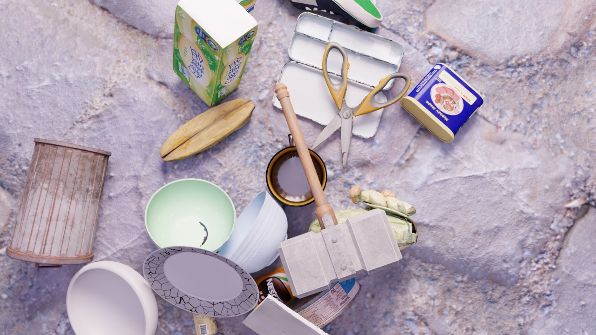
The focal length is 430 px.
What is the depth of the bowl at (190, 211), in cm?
74.1
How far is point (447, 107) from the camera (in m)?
0.743
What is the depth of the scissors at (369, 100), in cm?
76.6
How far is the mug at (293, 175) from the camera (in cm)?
74.7
